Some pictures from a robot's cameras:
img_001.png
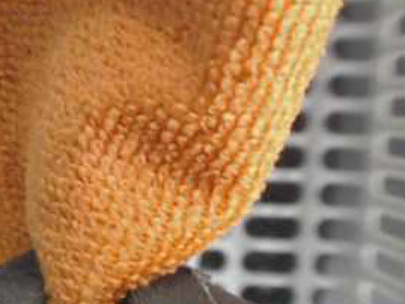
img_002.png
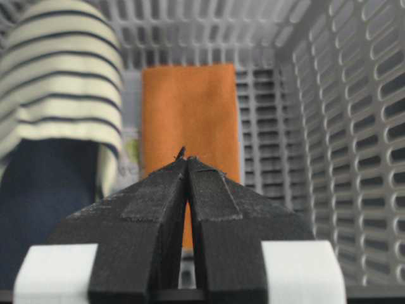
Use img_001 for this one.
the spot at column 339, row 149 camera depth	0.377 m
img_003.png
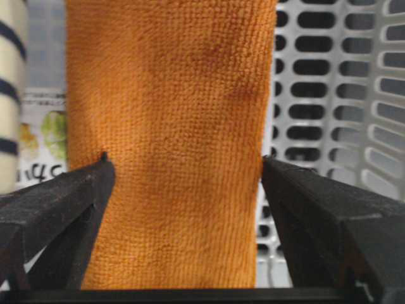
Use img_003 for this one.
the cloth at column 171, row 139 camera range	0.165 m
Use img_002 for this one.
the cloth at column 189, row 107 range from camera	0.336 m
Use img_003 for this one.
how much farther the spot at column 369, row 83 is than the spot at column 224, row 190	0.049 m
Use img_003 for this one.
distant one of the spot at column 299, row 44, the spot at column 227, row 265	The spot at column 299, row 44
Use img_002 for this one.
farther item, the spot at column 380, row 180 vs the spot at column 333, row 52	The spot at column 333, row 52
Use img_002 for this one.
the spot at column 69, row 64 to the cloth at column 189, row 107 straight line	0.101 m
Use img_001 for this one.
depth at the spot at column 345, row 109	0.372 m
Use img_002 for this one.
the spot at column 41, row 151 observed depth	0.292 m
